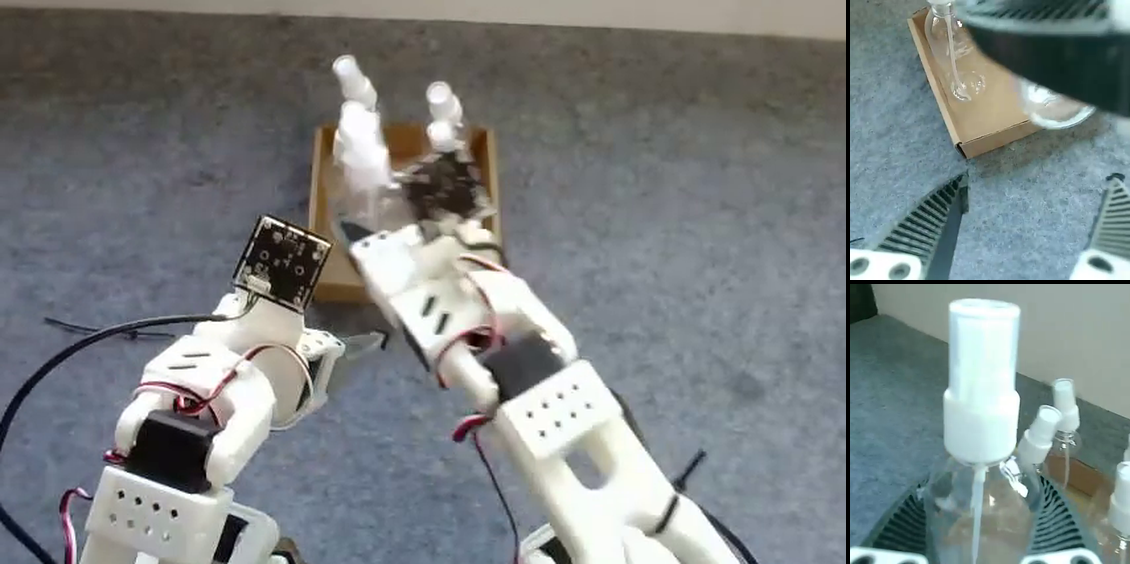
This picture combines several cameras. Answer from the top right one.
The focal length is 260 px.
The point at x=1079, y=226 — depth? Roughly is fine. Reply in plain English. Approximately 216 mm.
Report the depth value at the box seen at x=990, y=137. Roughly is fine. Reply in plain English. Roughly 213 mm.
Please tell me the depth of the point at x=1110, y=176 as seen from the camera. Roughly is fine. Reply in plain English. 227 mm from the camera.
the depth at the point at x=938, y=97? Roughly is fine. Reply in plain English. I'd estimate 223 mm.
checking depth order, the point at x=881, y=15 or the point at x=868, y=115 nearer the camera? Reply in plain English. The point at x=868, y=115 is closest.
